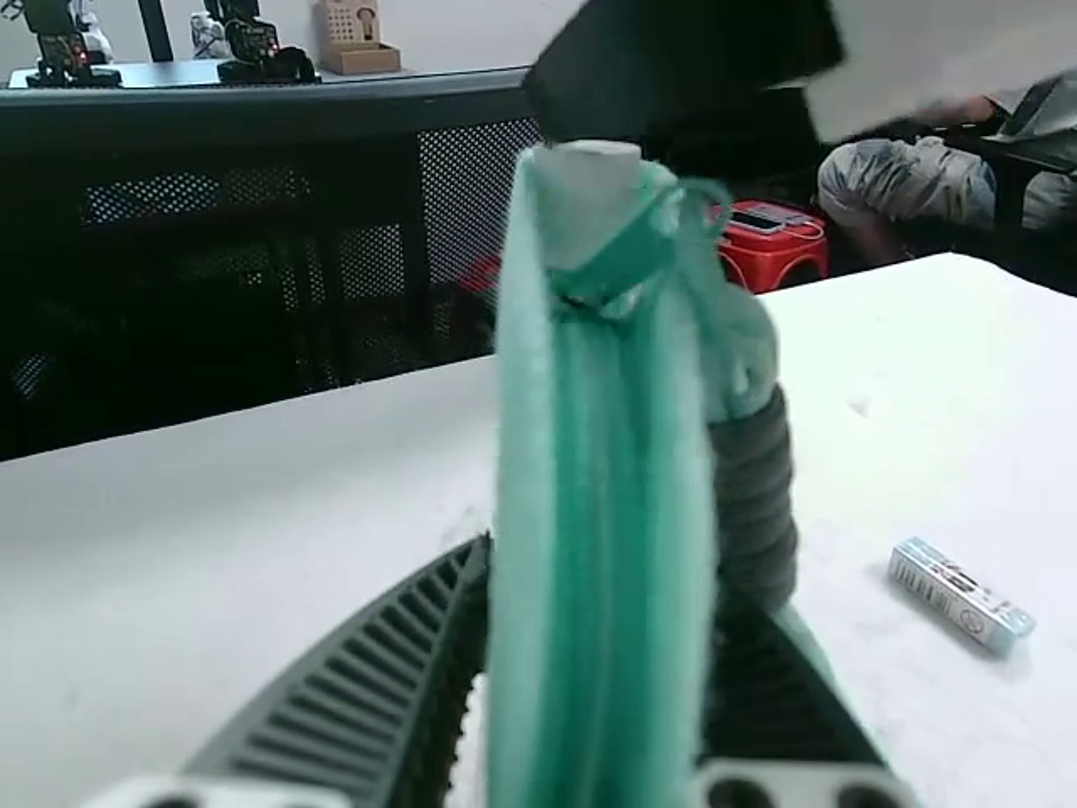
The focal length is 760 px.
To fit around the small pale-blue rectangular case, the fingers should spread 2.1 cm.
Ranking the white round-ended cylinder and the white table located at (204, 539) by depth, the farther comes out as the white table.
Going straight from the white round-ended cylinder located at (588, 169) to the white table covers 33.1 cm.
